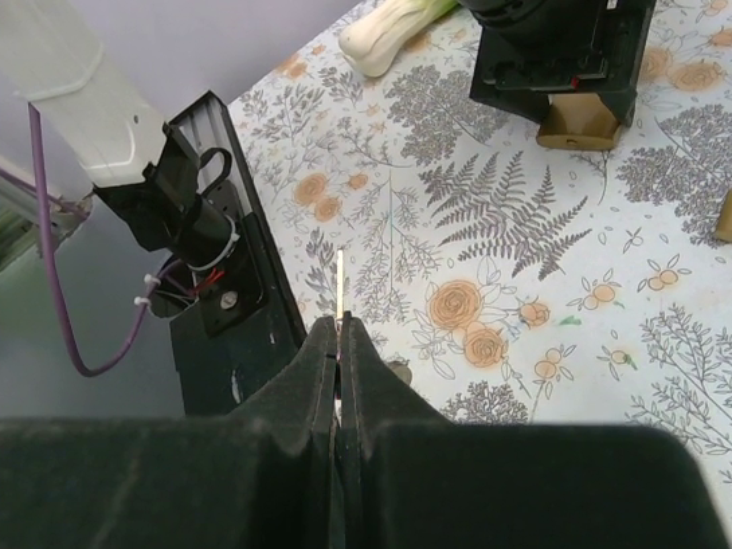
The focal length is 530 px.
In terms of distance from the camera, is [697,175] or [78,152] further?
[78,152]

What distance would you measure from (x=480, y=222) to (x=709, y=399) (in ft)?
0.619

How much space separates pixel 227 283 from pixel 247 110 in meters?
0.275

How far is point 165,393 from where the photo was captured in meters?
0.482

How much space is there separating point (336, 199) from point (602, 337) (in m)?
0.269

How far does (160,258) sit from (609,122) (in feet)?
1.558

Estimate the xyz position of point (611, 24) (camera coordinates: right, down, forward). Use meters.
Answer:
(0.144, -0.147, 0.309)

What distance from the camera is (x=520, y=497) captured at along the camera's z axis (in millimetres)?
32

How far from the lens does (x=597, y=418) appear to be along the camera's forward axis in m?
0.302

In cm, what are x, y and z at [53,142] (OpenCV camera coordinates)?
(-43.4, -18.2, 70.5)

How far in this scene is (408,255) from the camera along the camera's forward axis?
425mm

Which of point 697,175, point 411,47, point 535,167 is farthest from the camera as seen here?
point 411,47

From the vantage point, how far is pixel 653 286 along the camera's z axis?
12.72 inches

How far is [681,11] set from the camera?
416mm

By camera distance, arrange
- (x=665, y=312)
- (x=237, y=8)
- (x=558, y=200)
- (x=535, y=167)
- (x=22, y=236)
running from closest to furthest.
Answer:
(x=665, y=312) → (x=558, y=200) → (x=535, y=167) → (x=237, y=8) → (x=22, y=236)

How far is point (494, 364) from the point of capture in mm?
346

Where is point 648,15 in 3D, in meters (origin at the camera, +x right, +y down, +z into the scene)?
(0.162, -0.149, 0.302)

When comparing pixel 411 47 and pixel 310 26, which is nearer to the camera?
pixel 411 47

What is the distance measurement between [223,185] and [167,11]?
0.251 metres

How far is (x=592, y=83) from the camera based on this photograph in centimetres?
31.4

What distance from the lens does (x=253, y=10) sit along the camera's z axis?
2.223ft

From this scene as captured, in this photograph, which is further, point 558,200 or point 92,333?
point 92,333

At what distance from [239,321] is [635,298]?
322 mm
